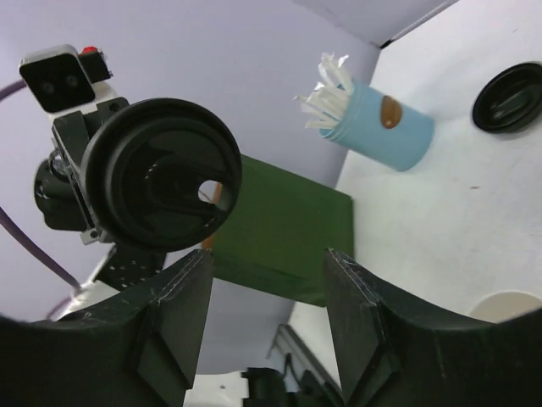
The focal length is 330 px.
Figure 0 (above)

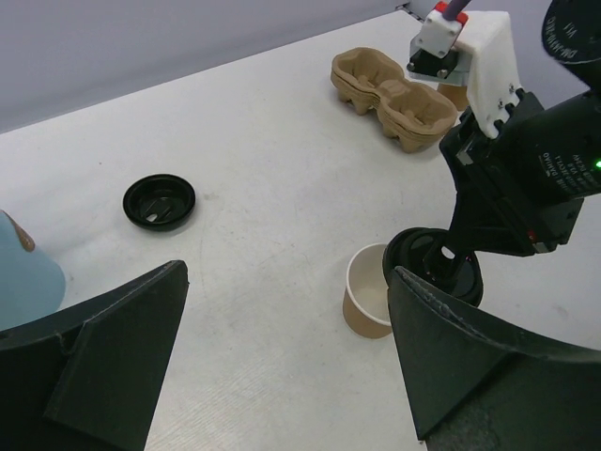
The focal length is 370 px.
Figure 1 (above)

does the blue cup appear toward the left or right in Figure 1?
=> Left
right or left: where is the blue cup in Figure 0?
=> Right
